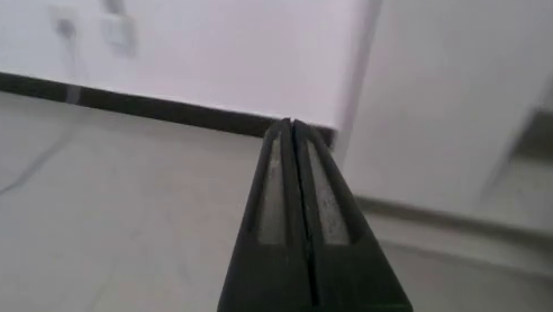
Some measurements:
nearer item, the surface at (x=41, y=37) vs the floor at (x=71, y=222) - the floor at (x=71, y=222)
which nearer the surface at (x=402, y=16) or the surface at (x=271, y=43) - the surface at (x=402, y=16)
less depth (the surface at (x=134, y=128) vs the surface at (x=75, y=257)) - the surface at (x=75, y=257)
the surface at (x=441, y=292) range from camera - 59.4 cm
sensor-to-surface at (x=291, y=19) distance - 62.8 cm
